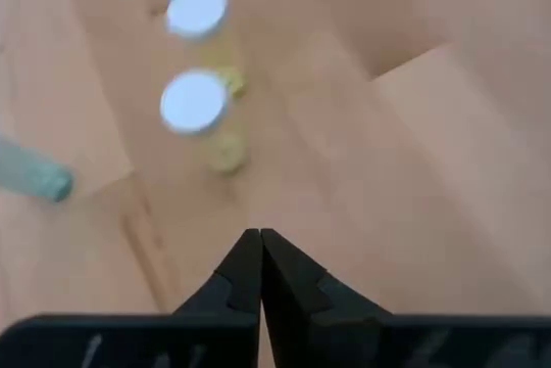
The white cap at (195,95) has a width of 2.8 centimeters.
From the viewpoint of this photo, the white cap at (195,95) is 13.1 centimeters away.
